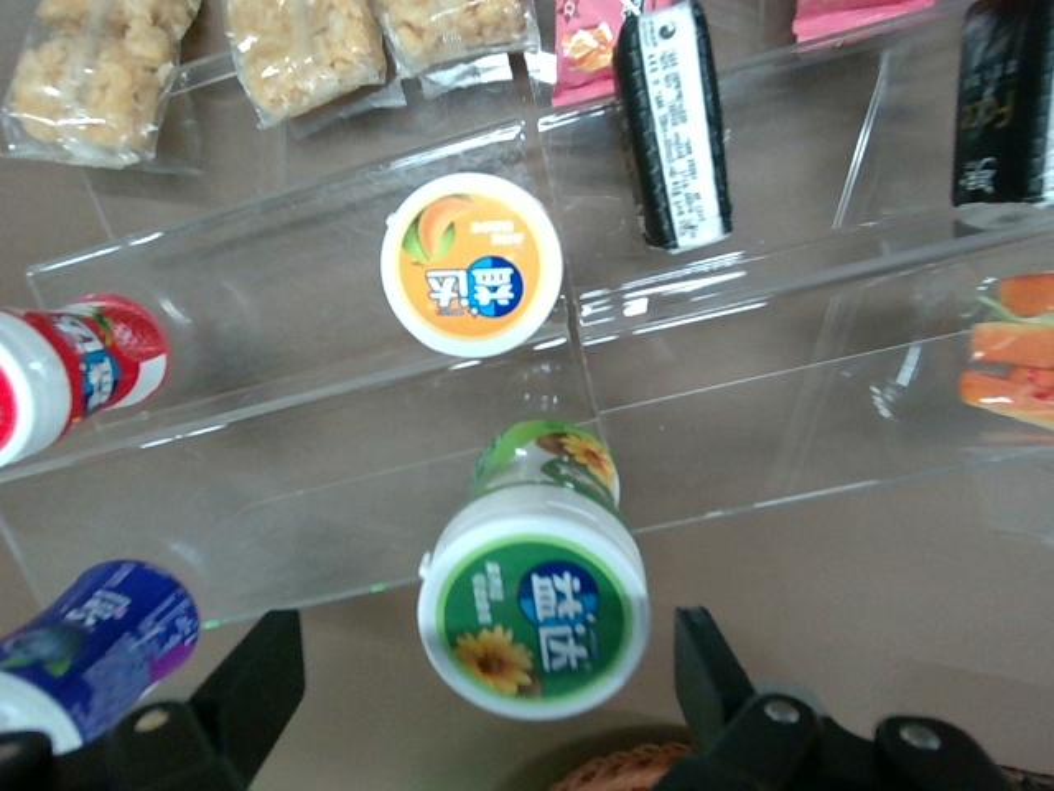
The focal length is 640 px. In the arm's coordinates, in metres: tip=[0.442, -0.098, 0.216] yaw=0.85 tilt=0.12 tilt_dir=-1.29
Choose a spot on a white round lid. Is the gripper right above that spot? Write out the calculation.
White round lid: at (531, 608)
Going straight down, the gripper lands at: (494, 614)
Offset right in the picture ≈ 0.010 m
Offset up in the picture ≈ 0.007 m
Picture right, in the arm's axes = (cos(yaw), sin(yaw)) = (cos(0.85), sin(0.85)) = (0.660, 0.751)
Picture up, in the arm's axes = (-sin(yaw), cos(yaw)) = (-0.751, 0.660)
Move = offset right * picture right + offset up * picture up = 0.010 * (0.660, 0.751) + 0.007 * (-0.751, 0.660) = (0.001, 0.012) m
New position = tip + move = (0.442, -0.098) + (0.001, 0.012) = (0.443, -0.086) m
Distance to move = sqrt(0.001^2 + 0.012^2) = 0.012 m
Lined up (within 0.02 m)? 0.012 < 0.02, so yes
